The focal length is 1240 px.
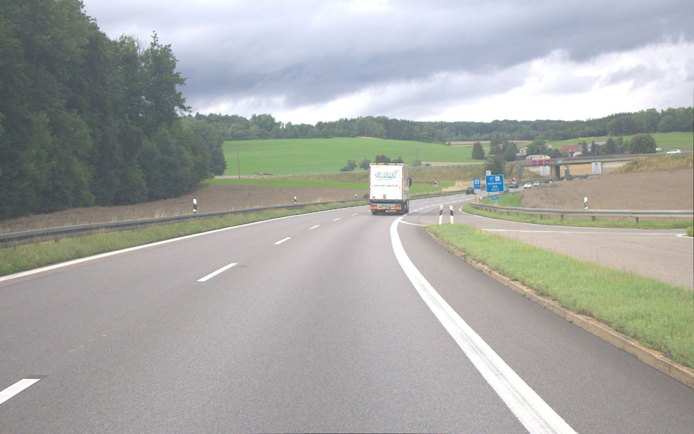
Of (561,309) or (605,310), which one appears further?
(561,309)

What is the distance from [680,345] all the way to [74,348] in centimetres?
587

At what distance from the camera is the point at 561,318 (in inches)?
617

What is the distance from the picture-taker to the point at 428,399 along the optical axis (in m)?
9.42

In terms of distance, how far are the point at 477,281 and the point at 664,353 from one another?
440 inches

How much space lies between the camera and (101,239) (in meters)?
33.1

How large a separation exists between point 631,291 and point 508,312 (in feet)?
5.38

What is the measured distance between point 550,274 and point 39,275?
1001 cm

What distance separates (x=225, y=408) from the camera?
8926 millimetres

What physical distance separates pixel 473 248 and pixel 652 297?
16365mm

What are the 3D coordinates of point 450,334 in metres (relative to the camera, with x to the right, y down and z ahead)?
(1.20, 1.37, 14.02)

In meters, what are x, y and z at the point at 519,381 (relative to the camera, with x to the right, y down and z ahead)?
(1.48, 1.41, 10.44)

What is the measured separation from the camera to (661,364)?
1099cm

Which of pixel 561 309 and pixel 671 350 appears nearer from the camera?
pixel 671 350

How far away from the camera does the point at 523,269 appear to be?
21.8 meters

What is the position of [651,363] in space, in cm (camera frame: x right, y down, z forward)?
(280, 136, 1129)

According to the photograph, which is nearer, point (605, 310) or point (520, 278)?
point (605, 310)

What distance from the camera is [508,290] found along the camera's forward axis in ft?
66.3

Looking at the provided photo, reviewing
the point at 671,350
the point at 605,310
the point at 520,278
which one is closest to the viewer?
the point at 671,350

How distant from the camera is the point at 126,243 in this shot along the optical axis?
116 feet

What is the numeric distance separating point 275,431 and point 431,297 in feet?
35.7

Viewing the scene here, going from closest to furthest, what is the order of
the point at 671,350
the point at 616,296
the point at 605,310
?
the point at 671,350 → the point at 605,310 → the point at 616,296

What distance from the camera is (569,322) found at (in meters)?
15.0
